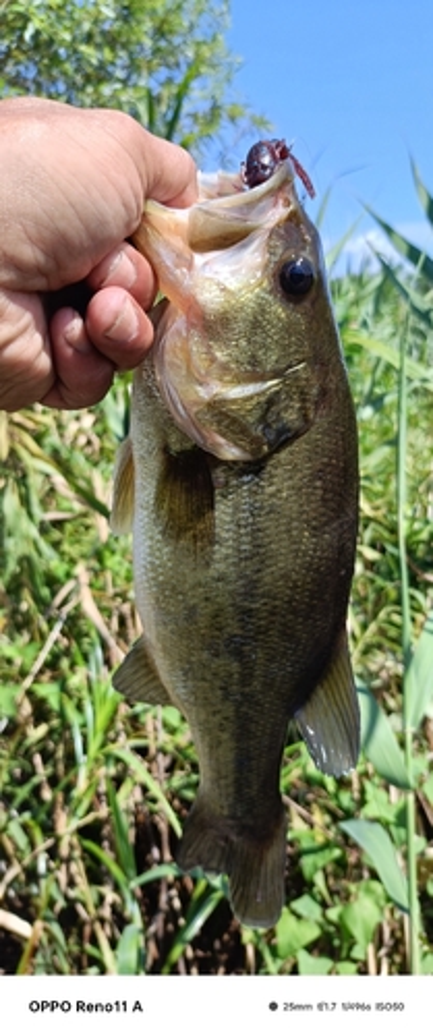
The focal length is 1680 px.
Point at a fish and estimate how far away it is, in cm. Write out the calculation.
Position in the image: (243, 519)
Opposite edges: (237, 177), (249, 923)
Size in pixels = √((249 − 237)² + (923 − 177)²) = 746 px
Physical size ≈ 34.3 cm
Depth = focal length × physical size ÷ size in pixels = 1680 × 34.3 ÷ 746 = 77.2 cm
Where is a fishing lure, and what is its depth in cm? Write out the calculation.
Position in the image: (270, 162)
Opposite edges: (243, 162), (307, 175)
Size in pixels = √((307 − 243)² + (175 − 162)²) = 65 px
Physical size ≈ 3.0 cm
Depth = focal length × physical size ÷ size in pixels = 1680 × 3.0 ÷ 65 = 77.5 cm
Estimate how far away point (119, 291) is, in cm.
76.8
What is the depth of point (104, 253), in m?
0.775
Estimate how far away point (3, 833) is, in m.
1.155
